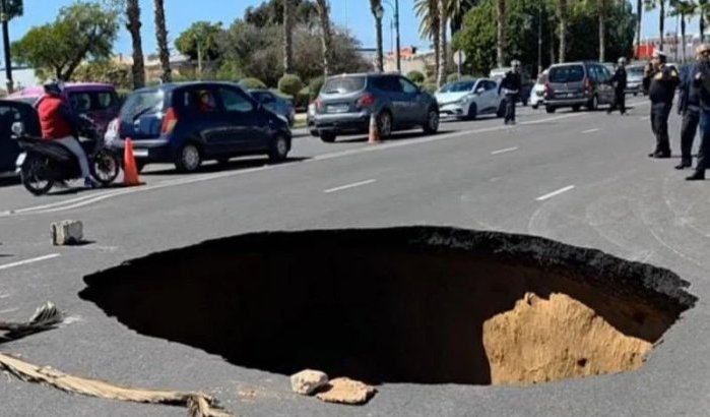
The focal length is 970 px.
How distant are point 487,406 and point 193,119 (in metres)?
14.4

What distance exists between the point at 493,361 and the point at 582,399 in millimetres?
3927

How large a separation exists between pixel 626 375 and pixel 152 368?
2.65 m

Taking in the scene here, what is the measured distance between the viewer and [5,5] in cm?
3288

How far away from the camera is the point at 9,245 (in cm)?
1019

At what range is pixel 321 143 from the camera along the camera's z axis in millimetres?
26047

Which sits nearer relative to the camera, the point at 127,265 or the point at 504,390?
the point at 504,390

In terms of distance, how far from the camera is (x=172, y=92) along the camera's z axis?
60.5 feet

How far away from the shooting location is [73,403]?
16.6 feet

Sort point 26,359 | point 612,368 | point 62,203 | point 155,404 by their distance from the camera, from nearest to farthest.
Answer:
point 155,404
point 26,359
point 612,368
point 62,203

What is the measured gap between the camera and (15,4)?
6694 cm

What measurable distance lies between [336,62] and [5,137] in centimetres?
4646

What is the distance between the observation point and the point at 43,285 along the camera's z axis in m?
7.97

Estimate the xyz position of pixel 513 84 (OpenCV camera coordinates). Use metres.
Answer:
(4.67, -3.64, 28.67)

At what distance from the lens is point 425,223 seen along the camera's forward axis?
34.4ft

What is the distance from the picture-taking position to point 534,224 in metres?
10.2

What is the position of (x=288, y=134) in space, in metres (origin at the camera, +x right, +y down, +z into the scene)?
(-1.40, -1.56, 20.58)

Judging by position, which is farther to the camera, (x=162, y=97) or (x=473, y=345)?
(x=162, y=97)

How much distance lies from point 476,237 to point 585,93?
90.5 ft

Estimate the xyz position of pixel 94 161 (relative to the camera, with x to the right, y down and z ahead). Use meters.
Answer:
(-4.42, -0.80, 16.55)

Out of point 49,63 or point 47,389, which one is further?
point 49,63

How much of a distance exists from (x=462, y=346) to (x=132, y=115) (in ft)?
36.4

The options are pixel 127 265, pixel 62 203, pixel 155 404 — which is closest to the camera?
pixel 155 404
